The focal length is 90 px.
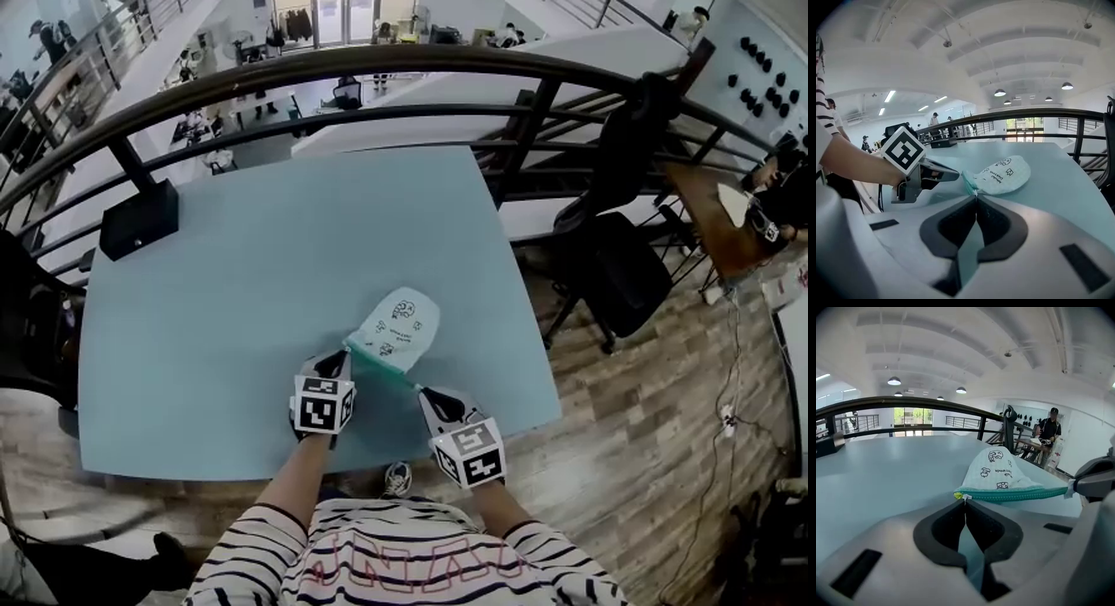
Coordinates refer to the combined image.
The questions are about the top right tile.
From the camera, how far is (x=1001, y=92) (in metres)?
3.379

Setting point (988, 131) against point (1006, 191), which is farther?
point (988, 131)

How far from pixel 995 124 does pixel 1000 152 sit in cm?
633.6

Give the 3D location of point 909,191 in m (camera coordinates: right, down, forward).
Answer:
(-0.123, 0.089, 0.168)

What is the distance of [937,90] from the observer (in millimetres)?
3403

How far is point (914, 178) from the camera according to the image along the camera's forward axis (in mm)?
168

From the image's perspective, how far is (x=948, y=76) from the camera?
3.407 m

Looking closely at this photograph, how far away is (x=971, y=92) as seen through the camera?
4688 mm

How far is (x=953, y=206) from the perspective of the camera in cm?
7.6

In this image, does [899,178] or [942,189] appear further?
[942,189]

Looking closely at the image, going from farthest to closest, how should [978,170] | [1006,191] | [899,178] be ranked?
1. [978,170]
2. [1006,191]
3. [899,178]

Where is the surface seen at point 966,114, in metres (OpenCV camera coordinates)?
(0.029, -2.395, 5.760)

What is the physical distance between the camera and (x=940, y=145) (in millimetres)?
903

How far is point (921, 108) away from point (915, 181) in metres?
6.867

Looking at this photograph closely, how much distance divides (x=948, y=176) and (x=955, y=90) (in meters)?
4.859

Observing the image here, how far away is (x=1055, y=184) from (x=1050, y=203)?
0.265 feet

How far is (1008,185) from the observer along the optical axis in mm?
188

